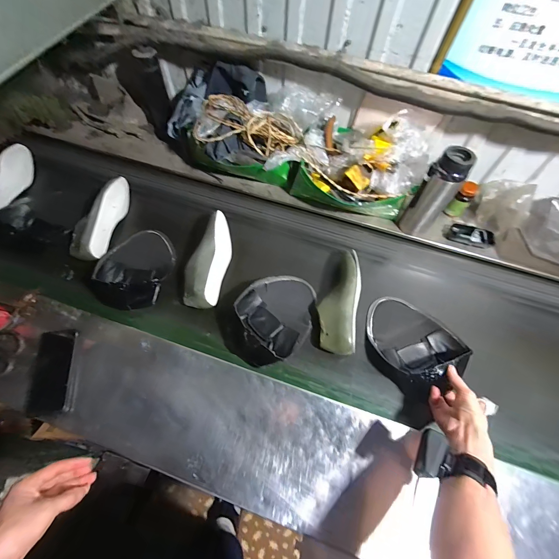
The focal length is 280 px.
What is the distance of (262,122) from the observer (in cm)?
74.2

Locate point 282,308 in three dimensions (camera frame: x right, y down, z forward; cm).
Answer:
(0.5, 7.1, 68.0)

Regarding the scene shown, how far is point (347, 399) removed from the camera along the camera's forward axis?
1.958 feet

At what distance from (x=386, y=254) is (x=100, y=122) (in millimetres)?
1103

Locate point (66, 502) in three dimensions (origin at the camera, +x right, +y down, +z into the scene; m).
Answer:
(-0.290, 0.304, 0.372)

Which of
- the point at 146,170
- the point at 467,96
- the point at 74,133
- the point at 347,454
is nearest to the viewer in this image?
the point at 347,454

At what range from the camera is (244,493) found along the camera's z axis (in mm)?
488

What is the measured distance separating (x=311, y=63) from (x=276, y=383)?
727 millimetres

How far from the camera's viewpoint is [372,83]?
26.04 inches

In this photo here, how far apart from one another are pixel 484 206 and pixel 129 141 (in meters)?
1.148

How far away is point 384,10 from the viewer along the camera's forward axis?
1.939 feet

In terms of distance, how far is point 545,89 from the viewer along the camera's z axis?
24.22 inches

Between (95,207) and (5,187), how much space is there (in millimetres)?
482

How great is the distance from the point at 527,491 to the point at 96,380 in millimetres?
838

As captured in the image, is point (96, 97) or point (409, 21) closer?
point (409, 21)

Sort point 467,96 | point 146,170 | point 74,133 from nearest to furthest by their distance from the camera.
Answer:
point 467,96
point 146,170
point 74,133

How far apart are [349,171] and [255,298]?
0.391 meters

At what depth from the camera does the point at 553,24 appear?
540 mm

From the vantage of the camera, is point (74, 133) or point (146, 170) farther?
point (74, 133)

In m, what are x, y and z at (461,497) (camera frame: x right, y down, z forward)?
(0.247, 0.298, 0.392)

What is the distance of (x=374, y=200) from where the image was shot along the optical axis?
75.2cm

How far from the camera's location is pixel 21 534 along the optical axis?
0.320 meters

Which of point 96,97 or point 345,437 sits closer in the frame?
point 345,437
